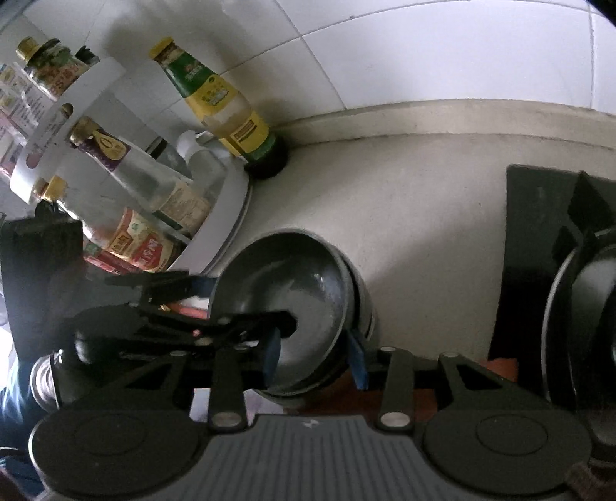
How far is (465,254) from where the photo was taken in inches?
8.55

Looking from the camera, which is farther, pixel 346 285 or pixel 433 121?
pixel 433 121

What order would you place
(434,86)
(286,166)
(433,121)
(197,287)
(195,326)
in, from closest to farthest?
(195,326) → (197,287) → (434,86) → (433,121) → (286,166)

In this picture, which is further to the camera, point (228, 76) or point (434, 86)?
point (228, 76)

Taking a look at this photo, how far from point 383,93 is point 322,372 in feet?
1.054

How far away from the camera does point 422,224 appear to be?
0.834ft

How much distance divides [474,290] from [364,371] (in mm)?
156

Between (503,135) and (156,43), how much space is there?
50.1cm

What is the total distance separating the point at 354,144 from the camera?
1.194ft

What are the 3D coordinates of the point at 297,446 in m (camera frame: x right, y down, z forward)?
(-0.003, 0.035, 0.048)

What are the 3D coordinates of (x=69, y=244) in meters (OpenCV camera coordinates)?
(-0.163, -0.014, 0.142)

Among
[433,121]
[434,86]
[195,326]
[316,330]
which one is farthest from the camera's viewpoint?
[433,121]

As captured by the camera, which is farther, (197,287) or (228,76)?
(228,76)

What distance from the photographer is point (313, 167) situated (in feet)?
1.258

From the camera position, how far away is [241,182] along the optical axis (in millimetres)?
399

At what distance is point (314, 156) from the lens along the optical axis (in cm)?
39.5

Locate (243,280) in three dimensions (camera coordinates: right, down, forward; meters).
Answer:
(-0.046, 0.010, 0.192)

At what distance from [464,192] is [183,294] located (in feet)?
0.886

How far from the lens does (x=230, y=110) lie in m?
0.328

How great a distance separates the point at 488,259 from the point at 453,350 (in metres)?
0.081

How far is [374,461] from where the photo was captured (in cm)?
4.3

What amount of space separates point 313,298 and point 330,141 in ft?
0.976

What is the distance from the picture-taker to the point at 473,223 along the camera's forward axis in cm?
22.6
